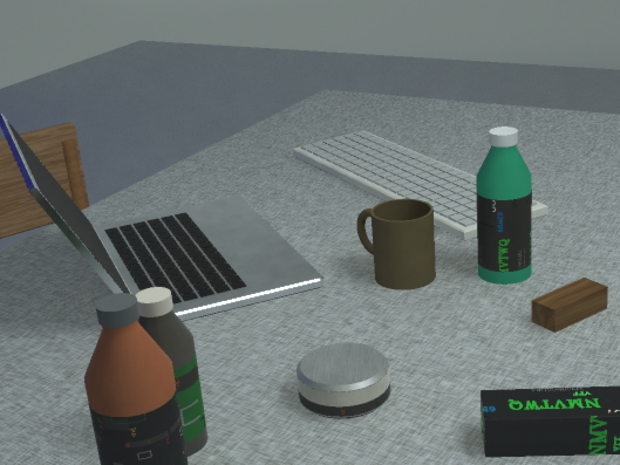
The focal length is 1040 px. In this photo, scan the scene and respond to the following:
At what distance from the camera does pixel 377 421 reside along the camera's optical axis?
36.25 inches

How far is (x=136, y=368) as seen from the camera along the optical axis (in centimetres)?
74.5

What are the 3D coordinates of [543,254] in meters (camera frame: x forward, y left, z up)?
(1.213, -0.271, -0.026)

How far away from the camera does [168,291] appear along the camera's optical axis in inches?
34.10

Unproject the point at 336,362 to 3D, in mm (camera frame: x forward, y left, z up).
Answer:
(952, -25, -119)

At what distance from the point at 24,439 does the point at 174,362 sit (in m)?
0.186

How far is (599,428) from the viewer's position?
838 millimetres

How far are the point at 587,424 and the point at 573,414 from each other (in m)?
0.014

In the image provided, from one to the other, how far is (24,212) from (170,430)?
1417 mm

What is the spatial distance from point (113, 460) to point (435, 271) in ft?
1.696

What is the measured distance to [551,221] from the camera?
1.300m

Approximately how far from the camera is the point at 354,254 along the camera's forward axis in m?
1.258

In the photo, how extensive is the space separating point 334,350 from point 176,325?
176 mm

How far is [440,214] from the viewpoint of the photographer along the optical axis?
4.313 feet

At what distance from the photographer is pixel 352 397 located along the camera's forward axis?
0.916 meters

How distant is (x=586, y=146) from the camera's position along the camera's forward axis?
1547mm

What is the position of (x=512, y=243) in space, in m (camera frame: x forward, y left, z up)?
(1.131, -0.219, -0.011)
